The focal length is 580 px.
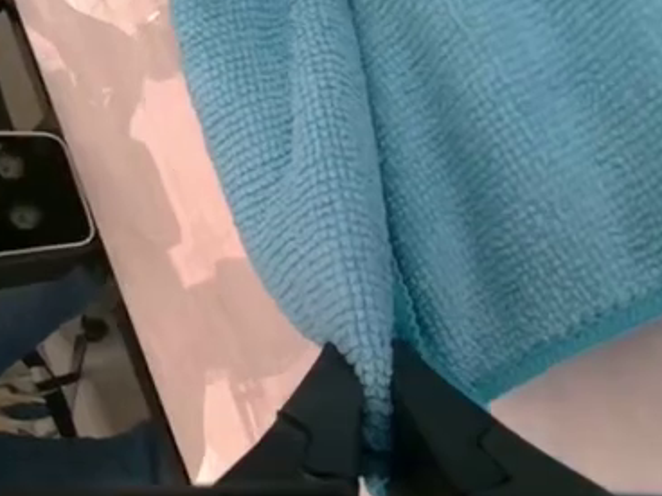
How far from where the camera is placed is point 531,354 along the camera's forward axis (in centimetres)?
11.0

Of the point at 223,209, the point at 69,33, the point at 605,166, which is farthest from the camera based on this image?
the point at 69,33

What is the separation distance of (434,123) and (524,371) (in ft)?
0.172

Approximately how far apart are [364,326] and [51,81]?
0.167 m

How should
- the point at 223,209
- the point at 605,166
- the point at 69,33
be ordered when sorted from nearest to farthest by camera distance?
1. the point at 605,166
2. the point at 223,209
3. the point at 69,33

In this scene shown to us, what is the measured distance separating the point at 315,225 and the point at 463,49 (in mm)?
47

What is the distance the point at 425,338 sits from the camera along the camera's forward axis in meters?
0.115

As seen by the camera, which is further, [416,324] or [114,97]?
[114,97]

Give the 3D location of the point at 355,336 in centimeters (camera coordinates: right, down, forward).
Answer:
(0.4, 1.4, 9.4)

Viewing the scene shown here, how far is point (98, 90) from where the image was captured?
0.192 metres

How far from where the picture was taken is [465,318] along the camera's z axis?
0.114m

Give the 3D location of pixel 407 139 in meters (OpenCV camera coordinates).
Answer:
(0.016, -0.023, 0.122)

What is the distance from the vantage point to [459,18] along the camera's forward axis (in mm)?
117

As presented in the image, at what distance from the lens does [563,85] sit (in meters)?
0.109

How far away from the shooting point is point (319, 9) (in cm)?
12.3

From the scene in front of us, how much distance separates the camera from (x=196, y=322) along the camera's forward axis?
6.98 inches

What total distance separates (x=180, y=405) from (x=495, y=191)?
0.124m

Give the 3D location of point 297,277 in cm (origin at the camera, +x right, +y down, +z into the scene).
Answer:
(-0.6, 0.5, 10.5)

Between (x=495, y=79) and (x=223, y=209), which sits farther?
(x=223, y=209)

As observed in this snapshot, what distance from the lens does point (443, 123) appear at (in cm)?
11.9

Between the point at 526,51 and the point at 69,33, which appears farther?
the point at 69,33

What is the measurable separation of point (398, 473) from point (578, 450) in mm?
55
